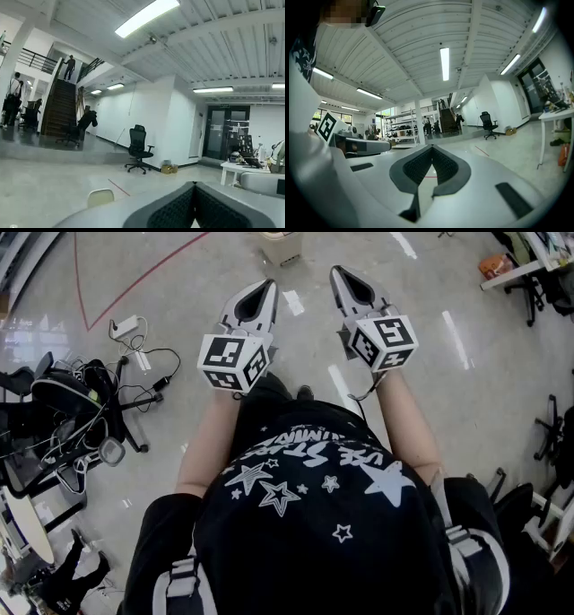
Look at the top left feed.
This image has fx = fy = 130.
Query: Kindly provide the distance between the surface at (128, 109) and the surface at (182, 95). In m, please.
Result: 2.13
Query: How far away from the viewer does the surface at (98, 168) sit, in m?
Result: 2.94
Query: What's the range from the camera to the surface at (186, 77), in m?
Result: 3.66
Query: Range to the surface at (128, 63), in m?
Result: 3.71
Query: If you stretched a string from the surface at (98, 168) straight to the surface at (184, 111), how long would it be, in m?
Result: 2.87
